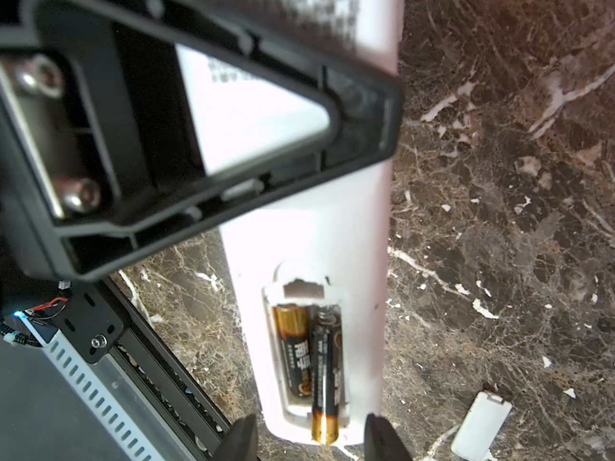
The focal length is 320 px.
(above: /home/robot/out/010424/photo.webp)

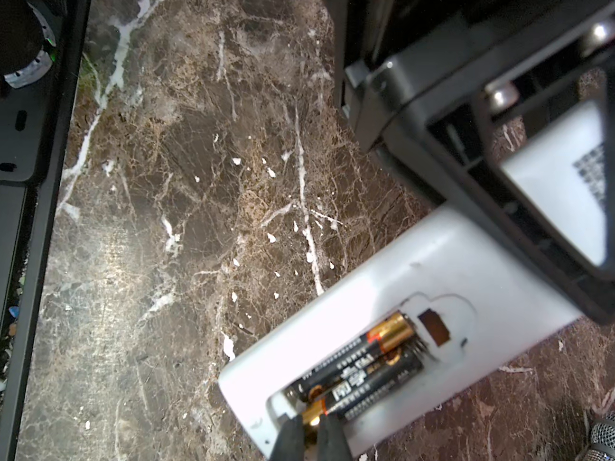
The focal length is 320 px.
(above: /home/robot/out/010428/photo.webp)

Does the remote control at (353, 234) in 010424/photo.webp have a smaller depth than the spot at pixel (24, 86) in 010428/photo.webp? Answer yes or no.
Yes
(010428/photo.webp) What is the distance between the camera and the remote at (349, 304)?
3.7 inches
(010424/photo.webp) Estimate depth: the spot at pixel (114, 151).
2.8 inches
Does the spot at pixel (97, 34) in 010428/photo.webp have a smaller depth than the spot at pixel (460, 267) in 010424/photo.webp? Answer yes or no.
No
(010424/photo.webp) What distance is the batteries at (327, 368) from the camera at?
4.0 inches
